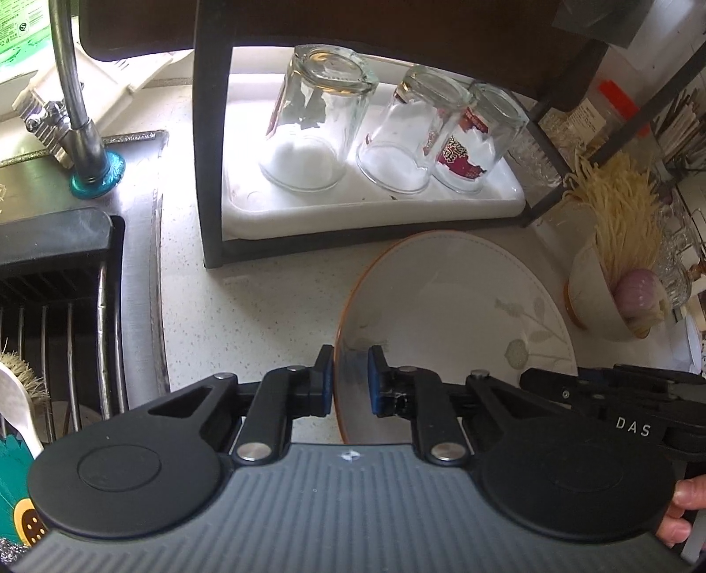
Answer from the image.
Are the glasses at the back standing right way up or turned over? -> Turned upside down
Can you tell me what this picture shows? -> A black and grey two-fingered gripper is at the rim of a white plate on a speckled kitchen counter, with a sink to the left and glasses on a white tray behind.
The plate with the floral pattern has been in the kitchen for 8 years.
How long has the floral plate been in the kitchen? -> 8 years
I want to know how far the white plate at [459, 304] is from the camera. (Unit: centimeters) A rough figure will do. -> roughly 20 centimeters
Between the white plate at [459, 304] and the white tray at [375, 212], how far is it in centimeters? A rough figure will do. -> roughly 8 centimeters
Distance of the white tray at [375, 212] from the lens in centimeters? A rough figure will do. -> roughly 21 centimeters
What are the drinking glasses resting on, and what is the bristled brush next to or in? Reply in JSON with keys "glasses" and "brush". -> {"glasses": "on the white tray", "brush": "in the sink area, at the left edge"}
Farther one, the point at [320, 141] or the point at [381, 406]? -> the point at [320, 141]
